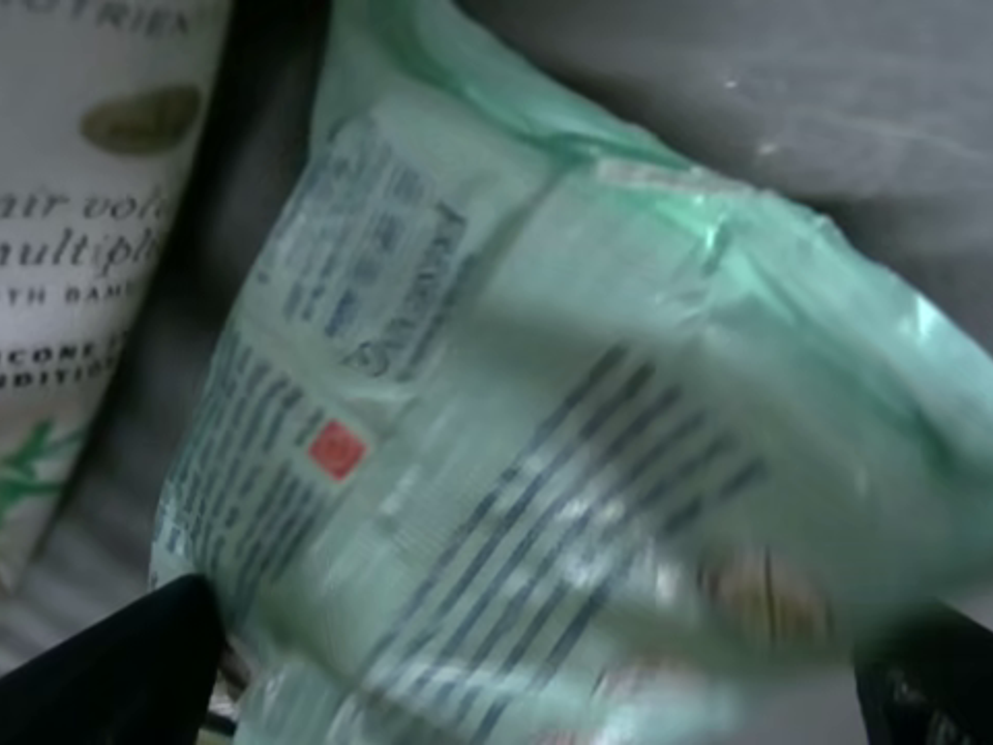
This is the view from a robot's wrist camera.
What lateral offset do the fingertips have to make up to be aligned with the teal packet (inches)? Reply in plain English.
Seen from the wrist camera, the teal packet is offset from the fingertips by 0.4 in right.
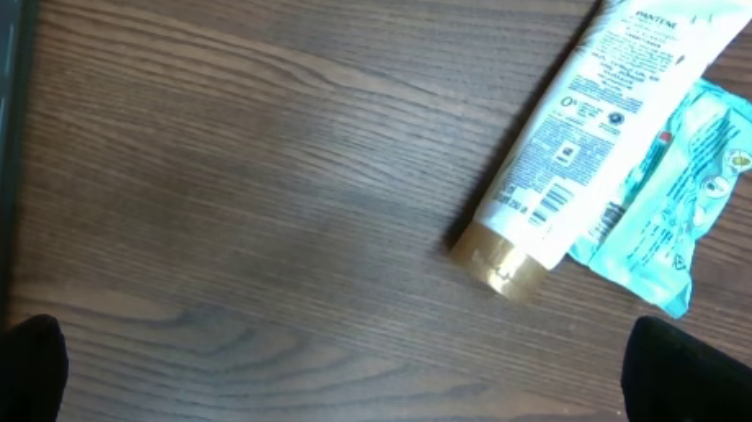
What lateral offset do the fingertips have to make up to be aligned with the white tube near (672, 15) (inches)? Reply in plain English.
Seen from the wrist camera, the white tube is offset from the fingertips by 7.3 in right.
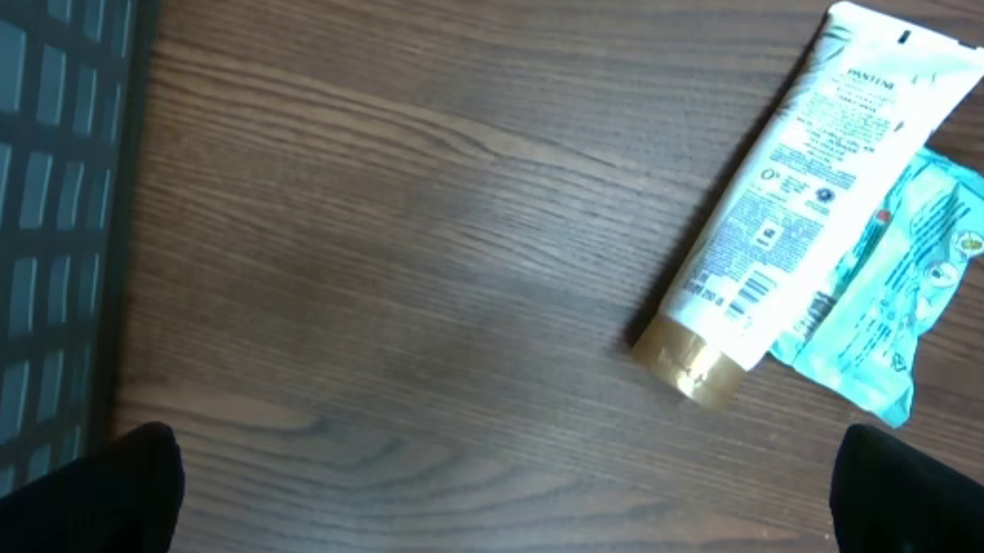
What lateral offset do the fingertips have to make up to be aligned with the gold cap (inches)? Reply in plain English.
Seen from the wrist camera, the gold cap is offset from the fingertips by 3.1 in right.
